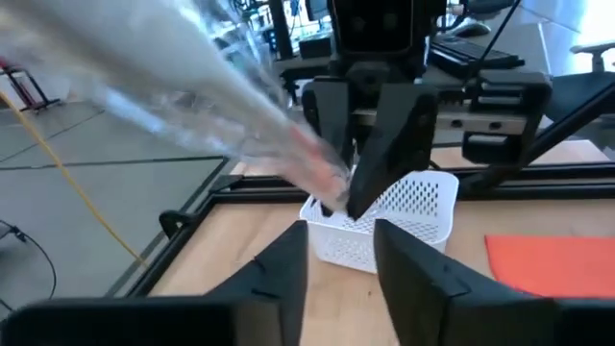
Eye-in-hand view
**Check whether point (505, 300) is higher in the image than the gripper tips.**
no

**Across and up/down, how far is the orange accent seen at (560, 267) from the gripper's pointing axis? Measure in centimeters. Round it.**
right 29 cm; down 18 cm

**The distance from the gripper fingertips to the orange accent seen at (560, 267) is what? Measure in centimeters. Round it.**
40 cm

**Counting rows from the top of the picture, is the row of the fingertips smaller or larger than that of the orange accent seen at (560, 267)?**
smaller

